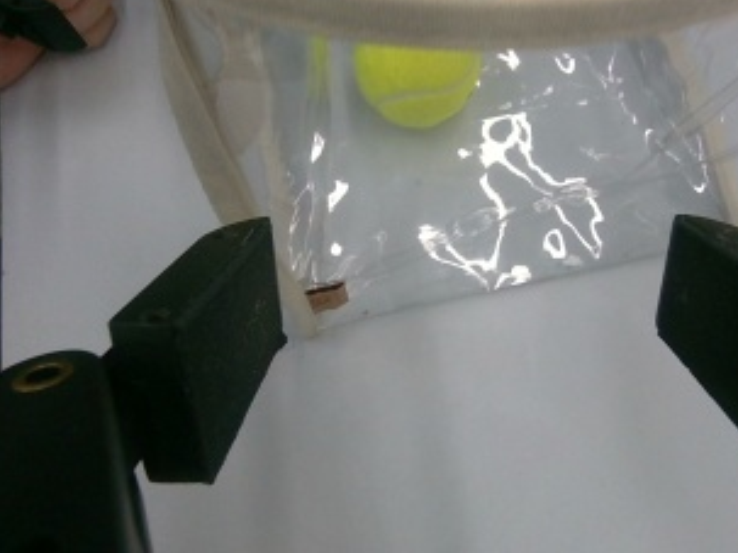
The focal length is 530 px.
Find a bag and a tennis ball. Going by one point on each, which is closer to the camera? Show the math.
Bag: pixel (683, 84), depth ≈ 31.5 cm
Tennis ball: pixel (417, 84), depth ≈ 25.9 cm
Comparison: 25.9 < 31.5
Closer: tennis ball
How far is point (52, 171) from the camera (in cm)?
30.2
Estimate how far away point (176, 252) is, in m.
0.288
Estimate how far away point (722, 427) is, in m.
0.265
